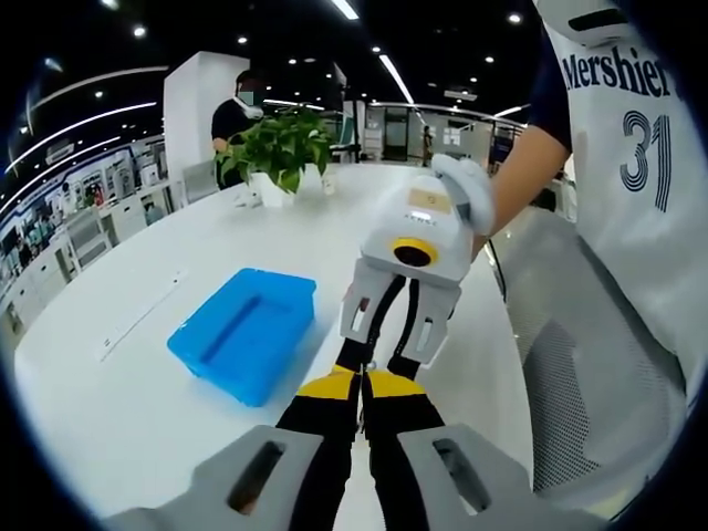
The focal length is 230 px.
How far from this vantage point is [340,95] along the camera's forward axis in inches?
61.50

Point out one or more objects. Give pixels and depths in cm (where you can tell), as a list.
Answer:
- potted plant [278,149]: 57.4 cm
- tweezers [361,407]

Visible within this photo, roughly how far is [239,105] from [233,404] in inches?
65.09

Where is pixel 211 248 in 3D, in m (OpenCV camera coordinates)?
(-0.355, -0.046, 0.485)

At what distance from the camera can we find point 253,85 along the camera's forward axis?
1095 millimetres

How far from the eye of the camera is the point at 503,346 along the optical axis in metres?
0.253

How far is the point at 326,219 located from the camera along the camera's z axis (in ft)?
2.069

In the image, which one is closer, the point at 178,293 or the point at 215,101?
the point at 178,293

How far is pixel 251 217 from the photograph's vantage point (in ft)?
2.175

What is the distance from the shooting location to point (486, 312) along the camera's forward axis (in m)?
0.311

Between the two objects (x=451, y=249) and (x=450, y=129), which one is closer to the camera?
(x=451, y=249)

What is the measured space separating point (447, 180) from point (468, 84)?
19.107ft

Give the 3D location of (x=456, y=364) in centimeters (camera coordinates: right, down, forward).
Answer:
(11.3, 11.3, 23.9)

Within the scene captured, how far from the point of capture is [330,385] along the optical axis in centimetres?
9.4

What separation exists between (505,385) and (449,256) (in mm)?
197

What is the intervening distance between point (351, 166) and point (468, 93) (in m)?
4.990

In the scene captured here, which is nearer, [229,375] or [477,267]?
[229,375]

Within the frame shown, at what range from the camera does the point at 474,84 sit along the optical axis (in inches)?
138.05
